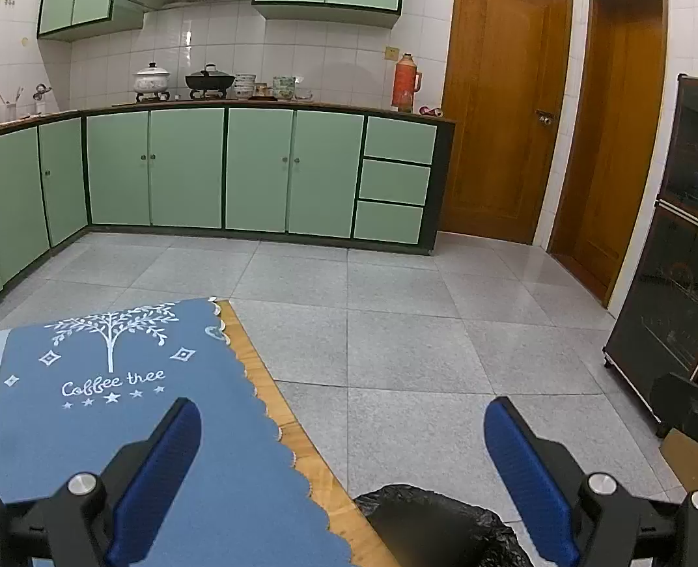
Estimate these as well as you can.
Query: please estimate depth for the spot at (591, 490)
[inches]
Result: Around 2.6in.
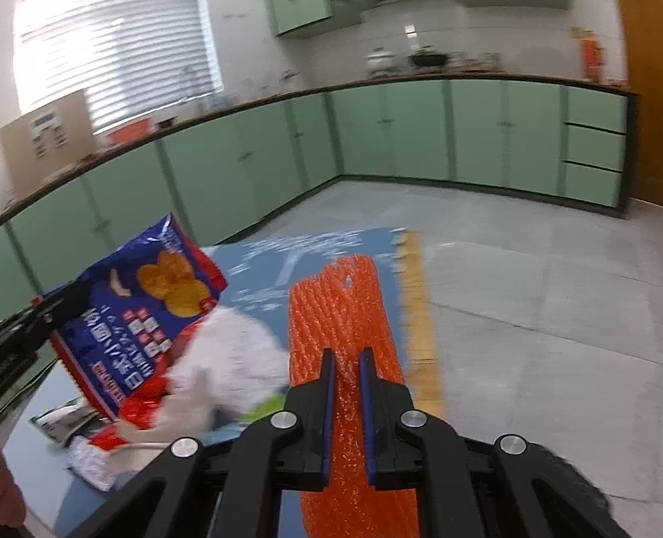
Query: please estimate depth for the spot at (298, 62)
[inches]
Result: Around 99.2in.
